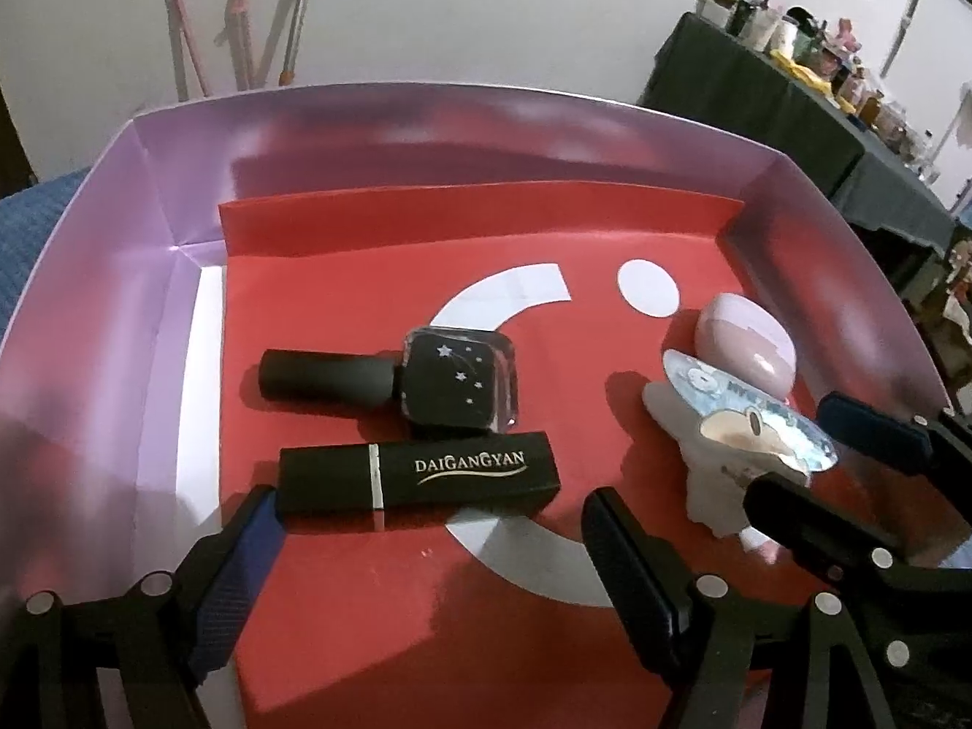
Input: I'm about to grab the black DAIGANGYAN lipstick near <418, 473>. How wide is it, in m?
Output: 0.019 m
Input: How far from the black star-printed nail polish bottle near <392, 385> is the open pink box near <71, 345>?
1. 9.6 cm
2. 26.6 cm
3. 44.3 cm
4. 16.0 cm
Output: 1.
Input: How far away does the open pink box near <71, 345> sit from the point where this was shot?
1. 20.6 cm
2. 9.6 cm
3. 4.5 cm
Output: 2.
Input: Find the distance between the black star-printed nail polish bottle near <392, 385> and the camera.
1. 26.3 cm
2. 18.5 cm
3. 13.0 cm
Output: 3.
